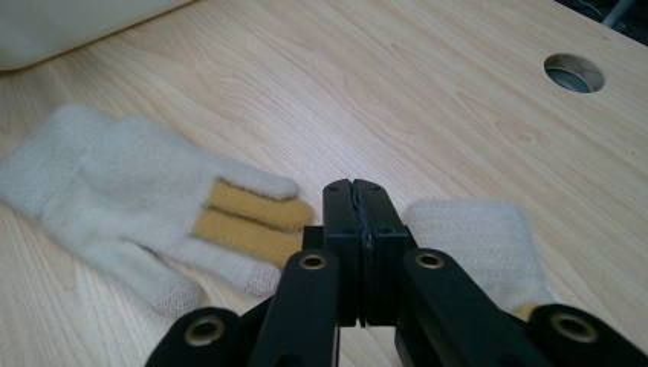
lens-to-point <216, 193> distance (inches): 7.9
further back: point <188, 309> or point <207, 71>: point <207, 71>
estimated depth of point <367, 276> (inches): 3.0
